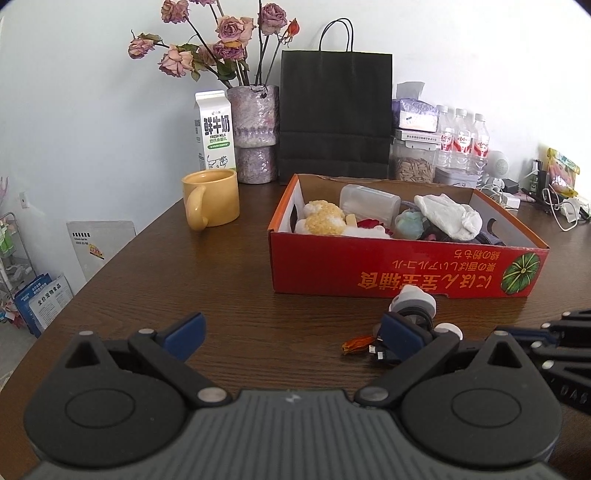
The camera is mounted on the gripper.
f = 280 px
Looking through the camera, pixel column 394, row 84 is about 59 centimeters away.
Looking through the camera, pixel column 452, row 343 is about 8 centimeters away.
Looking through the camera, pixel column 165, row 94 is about 65 centimeters away.
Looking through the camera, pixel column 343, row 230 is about 30 centimeters away.
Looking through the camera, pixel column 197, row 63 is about 48 centimeters away.
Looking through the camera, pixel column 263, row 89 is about 54 centimeters away.
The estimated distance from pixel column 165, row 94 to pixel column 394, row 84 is 64 centimeters.
